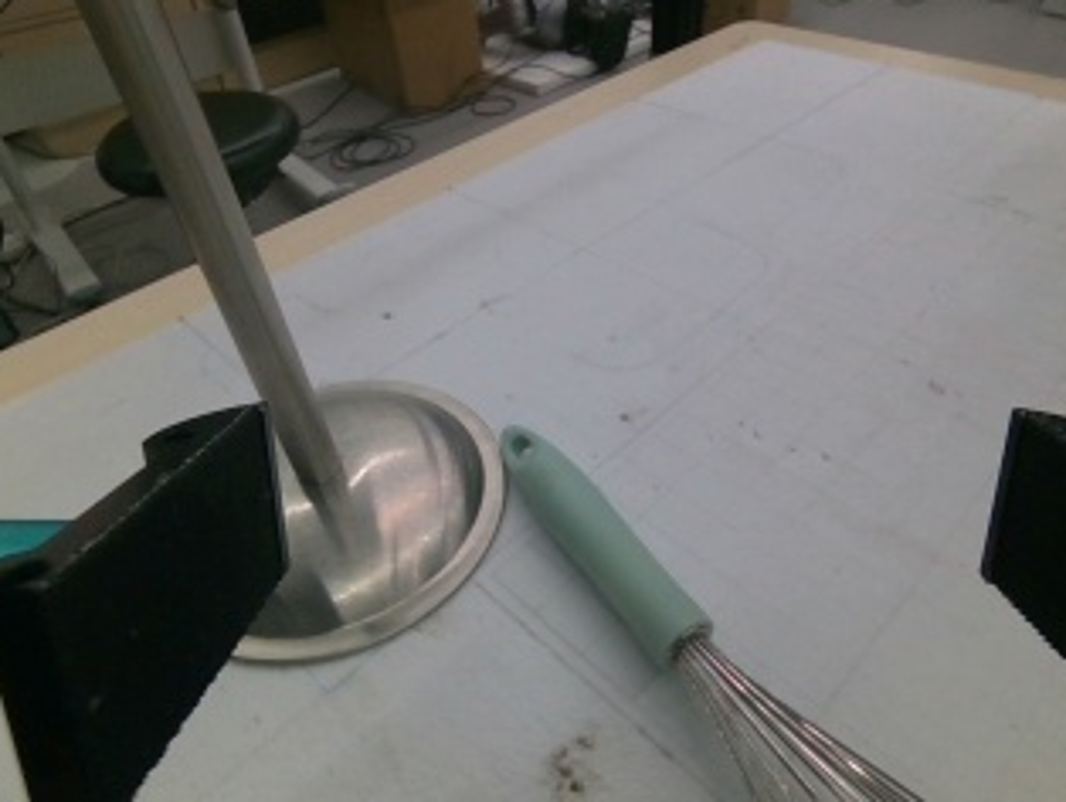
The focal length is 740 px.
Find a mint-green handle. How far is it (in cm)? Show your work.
Location: (663, 616)
Edge pixels: (574, 559), (623, 517)
Size in pixels = sqrt((623 - 574)**2 + (559 - 517)**2) = 65 px
Actual size ~ 2.3 cm
Depth = focal length * actual size / size in pixels = 740 * 2.3 / 65 = 26.2 cm
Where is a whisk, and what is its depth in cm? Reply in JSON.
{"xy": [768, 725], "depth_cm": 22.7}
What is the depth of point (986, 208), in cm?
46.0
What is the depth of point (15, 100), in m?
1.576
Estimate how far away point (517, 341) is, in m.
0.388
